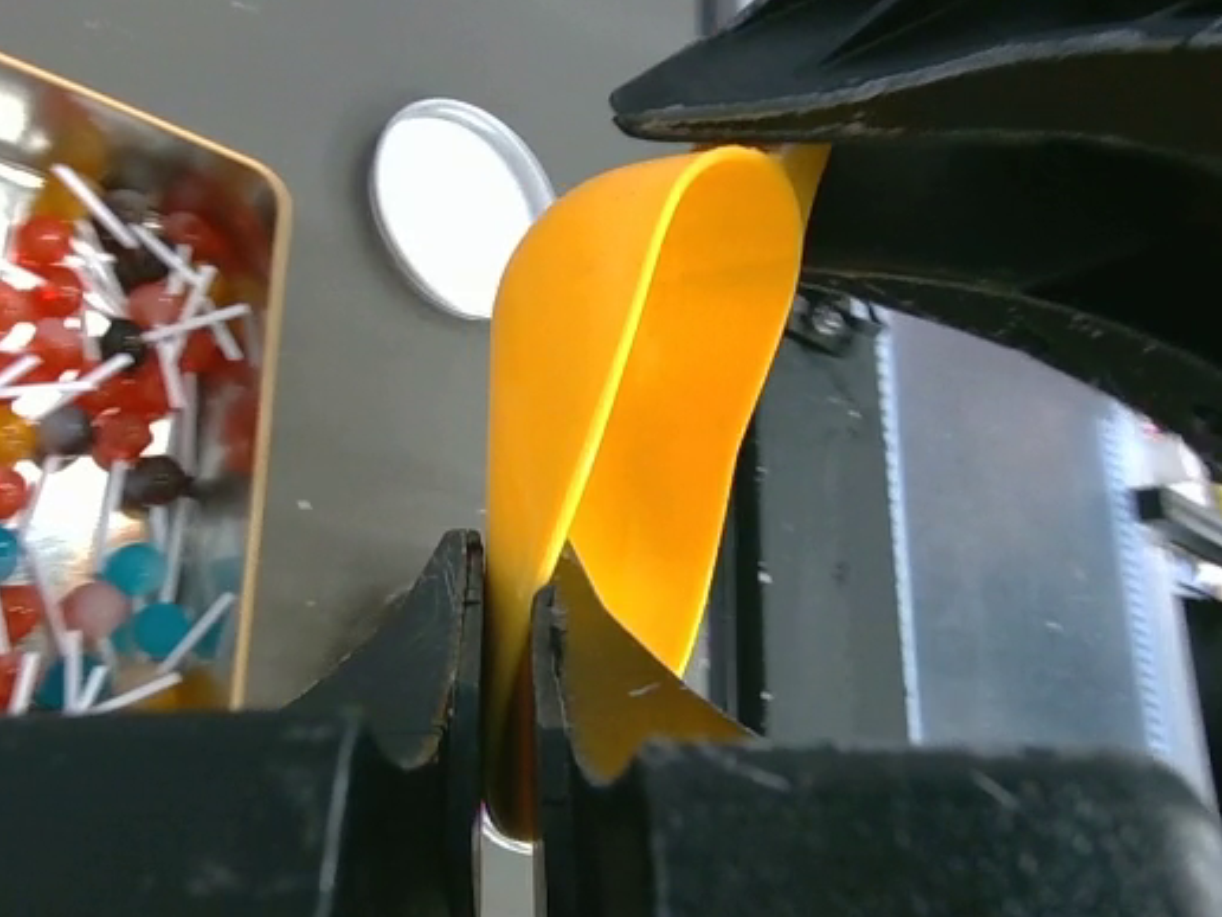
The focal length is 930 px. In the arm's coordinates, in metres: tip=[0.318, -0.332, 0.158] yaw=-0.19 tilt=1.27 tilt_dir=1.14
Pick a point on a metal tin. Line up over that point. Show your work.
Metal tin: at (460, 186)
Where the gripper would land: (209, 632)
Offset right in the picture ≈ 0.079 m
Offset up in the picture ≈ 0.173 m
Picture right, in the arm's axes = (cos(yaw), sin(yaw)) = (cos(-0.19), sin(-0.19)) = (0.982, -0.189)
Picture up, in the arm's axes = (-sin(yaw), cos(yaw)) = (0.189, 0.982)
Move = offset right × picture right + offset up × picture up = 0.079 × (0.982, -0.189) + 0.173 × (0.189, 0.982) = (0.110, 0.155) m
Goal = tip + move = (0.318, -0.332) + (0.110, 0.155) = (0.428, -0.177) m
Distance to move = √(0.110² + 0.155²) = 0.190 m
Lined up before the move (within 0.02 m)? 0.190 ≥ 0.02, so no
